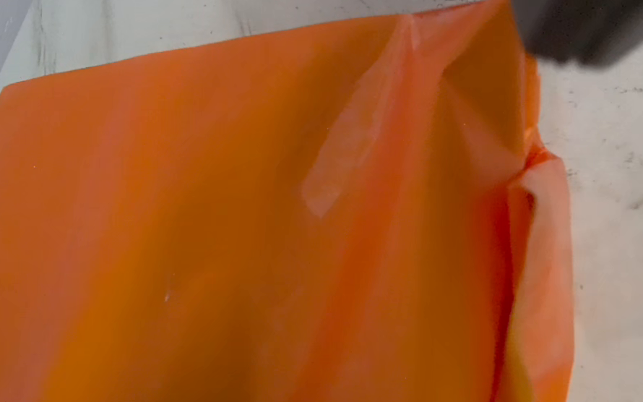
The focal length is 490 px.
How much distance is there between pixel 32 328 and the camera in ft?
0.453

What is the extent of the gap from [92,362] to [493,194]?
0.097 metres

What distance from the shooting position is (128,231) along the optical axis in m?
0.129

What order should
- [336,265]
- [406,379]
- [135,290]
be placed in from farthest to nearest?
[135,290] → [336,265] → [406,379]

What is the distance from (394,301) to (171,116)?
0.281ft

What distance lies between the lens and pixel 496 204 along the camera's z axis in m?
0.083

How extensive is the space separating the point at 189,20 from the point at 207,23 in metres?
0.016

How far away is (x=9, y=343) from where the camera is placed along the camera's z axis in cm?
14.2

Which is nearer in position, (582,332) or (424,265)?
(424,265)

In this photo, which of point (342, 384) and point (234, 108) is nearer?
point (342, 384)

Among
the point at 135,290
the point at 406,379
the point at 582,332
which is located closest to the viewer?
the point at 406,379

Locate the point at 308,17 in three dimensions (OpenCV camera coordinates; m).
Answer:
(-0.006, -0.088, 0.245)

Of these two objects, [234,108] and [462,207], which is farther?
[234,108]

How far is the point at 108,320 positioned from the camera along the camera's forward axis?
4.83 inches

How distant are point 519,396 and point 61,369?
10.4cm

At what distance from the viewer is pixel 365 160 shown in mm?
105

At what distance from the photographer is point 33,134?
17.2cm

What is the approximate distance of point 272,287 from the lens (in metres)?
0.109

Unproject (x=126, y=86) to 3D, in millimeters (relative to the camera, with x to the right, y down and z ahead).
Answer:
(-58, -33, 154)

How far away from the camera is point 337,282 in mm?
97

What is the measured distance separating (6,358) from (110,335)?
0.132 ft

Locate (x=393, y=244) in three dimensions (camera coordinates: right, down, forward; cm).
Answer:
(1.3, 0.7, 8.6)

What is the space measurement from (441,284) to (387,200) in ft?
0.067
